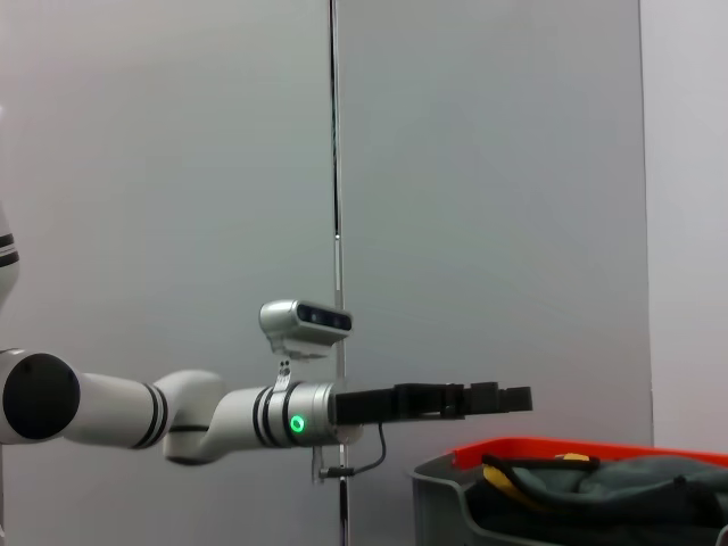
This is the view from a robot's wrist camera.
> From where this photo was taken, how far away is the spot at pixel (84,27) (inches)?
30.5 inches, roughly.
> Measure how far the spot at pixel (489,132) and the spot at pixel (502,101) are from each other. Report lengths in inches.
The distance is about 1.6 inches.
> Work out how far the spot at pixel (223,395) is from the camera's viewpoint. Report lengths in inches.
I'd say 24.1 inches.
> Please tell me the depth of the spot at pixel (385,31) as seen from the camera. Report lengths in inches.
The depth is 32.5 inches.
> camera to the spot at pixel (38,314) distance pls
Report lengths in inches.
29.8 inches or so.
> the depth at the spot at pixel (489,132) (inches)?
That's 33.2 inches.
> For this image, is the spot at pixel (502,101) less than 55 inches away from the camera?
yes
